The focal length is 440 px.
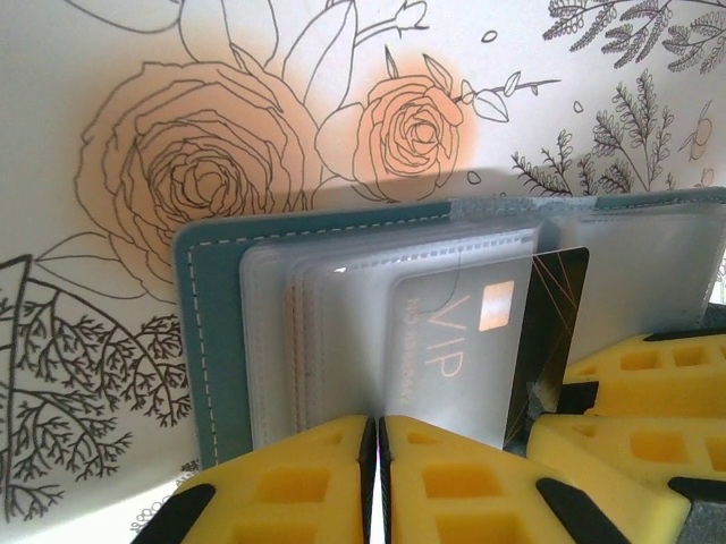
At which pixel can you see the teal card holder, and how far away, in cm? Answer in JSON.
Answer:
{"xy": [210, 341], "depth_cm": 8.0}

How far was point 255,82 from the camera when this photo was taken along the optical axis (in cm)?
7.3

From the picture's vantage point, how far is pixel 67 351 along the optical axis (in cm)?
7.2

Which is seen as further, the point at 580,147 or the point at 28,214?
the point at 580,147

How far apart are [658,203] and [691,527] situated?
80 mm

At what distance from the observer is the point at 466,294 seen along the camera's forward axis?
9.1cm

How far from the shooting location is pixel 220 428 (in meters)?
0.09

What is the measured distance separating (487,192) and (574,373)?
0.187ft

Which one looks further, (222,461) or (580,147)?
(580,147)

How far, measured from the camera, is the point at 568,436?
0.10 metres

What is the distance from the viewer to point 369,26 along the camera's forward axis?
0.262ft

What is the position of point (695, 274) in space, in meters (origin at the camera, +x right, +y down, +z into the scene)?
(0.099, 0.001, 0.131)

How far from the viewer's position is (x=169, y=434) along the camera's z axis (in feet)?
0.28

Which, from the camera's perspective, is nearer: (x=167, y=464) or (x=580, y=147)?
(x=167, y=464)

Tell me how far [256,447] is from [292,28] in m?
0.08

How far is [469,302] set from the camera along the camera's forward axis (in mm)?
92

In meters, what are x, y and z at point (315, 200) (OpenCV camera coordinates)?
(-0.010, -0.014, 0.086)

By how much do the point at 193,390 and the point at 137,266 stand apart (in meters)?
0.03
